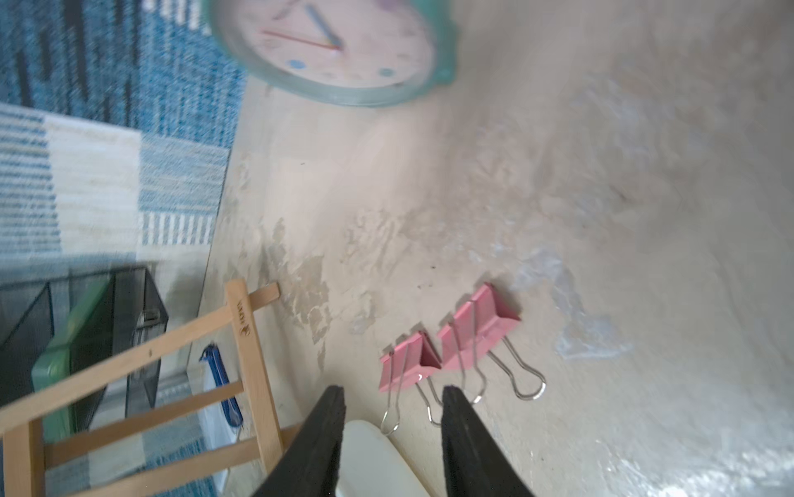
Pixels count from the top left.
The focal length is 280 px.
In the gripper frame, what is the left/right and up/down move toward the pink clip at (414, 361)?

1.4 cm to the right; 6.4 cm down

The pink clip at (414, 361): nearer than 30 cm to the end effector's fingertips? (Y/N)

Y

